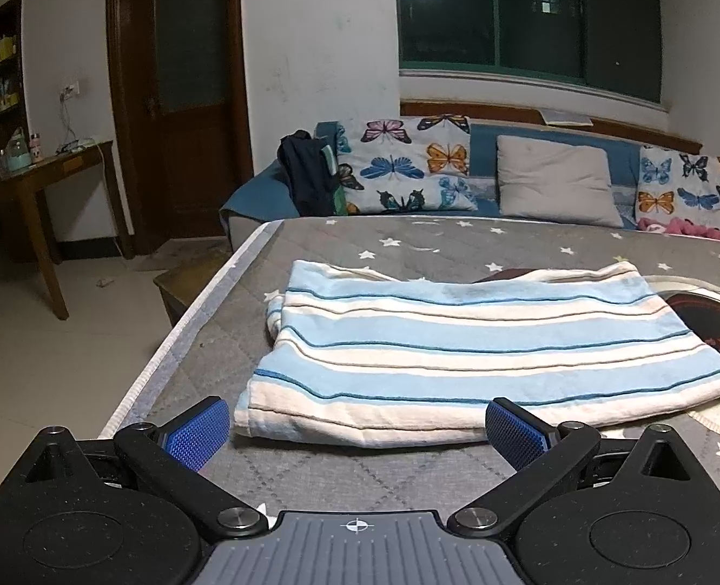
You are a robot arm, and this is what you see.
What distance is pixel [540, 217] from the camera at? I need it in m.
1.676 meters
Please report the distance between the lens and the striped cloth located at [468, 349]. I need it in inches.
12.4 inches
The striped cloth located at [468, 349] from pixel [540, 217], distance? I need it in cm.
158.7 centimeters
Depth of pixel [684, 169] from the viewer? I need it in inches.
63.1 inches
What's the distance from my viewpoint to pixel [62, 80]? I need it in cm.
183.5 centimeters
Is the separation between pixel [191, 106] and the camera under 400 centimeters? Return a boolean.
true
